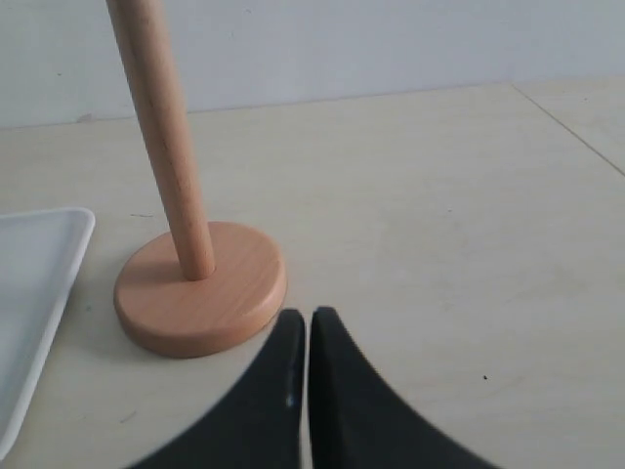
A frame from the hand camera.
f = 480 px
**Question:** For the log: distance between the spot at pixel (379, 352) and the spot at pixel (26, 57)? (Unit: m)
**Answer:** 0.561

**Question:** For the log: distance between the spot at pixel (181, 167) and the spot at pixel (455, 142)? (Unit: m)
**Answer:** 0.358

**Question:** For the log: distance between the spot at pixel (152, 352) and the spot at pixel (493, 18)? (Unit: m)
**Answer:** 0.570

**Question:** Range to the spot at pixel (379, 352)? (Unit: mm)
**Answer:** 322

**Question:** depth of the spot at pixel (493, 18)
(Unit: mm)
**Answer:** 625

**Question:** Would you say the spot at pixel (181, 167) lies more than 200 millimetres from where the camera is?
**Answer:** yes

